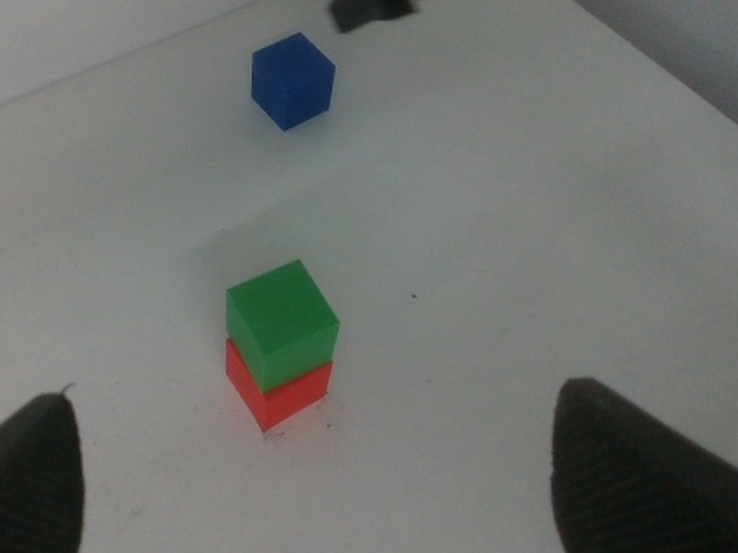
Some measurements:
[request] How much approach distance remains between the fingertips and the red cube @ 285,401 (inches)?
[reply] 12.5 inches.
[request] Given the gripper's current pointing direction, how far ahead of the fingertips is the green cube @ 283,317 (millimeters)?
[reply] 292 millimeters.
